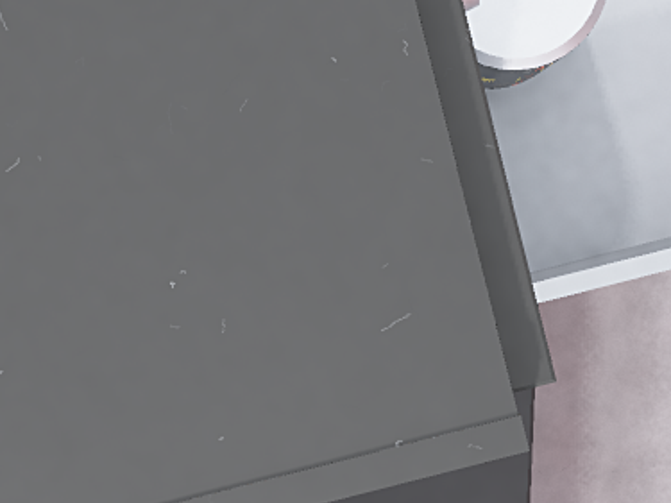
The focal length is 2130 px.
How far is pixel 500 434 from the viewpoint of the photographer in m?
0.501

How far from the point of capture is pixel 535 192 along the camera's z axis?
0.935 meters

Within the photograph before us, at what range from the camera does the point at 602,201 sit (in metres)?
0.936

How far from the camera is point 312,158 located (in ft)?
1.640

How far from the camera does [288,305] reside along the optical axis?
50.0 cm

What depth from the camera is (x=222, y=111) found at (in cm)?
49.9

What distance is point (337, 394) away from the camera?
1.641ft
